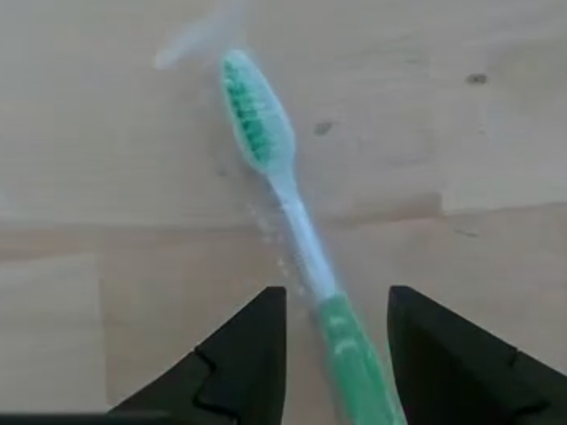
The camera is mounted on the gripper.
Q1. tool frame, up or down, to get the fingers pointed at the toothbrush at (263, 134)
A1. To aim directly at the toothbrush at (263, 134), the end effector must shift, in its own frame, up.

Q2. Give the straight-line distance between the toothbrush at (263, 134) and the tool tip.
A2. The gap from the gripper tips to the toothbrush at (263, 134) is around 0.045 m.

